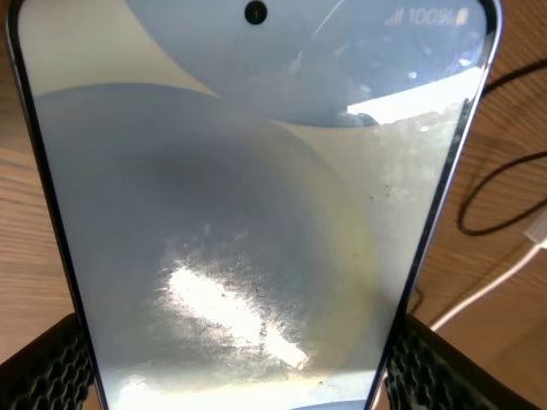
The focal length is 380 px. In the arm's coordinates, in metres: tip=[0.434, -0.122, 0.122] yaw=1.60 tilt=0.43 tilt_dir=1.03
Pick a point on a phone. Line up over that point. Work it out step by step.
Phone: at (248, 121)
Going straight down, the gripper lands at: (224, 335)
Offset right in the image ≈ 0.005 m
Offset up in the image ≈ 0.058 m
Image right, in the arm's axes = (cos(yaw), sin(yaw)) = (cos(1.60), sin(1.60)) = (-0.029, 1.000)
Image up, in the arm's axes = (-sin(yaw), cos(yaw)) = (-1.000, -0.029)
Move = offset right · image right + offset up · image up = 0.005 · (-0.029, 1.000) + 0.058 · (-1.000, -0.029) = (-0.058, 0.003) m
Target = tip + move = (0.434, -0.122) + (-0.058, 0.003) = (0.376, -0.119) m
Length of the move = √((-0.058)² + 0.003²) = 0.058 m
Already lined up (within 0.02 m)? 0.058 ≥ 0.02, so no
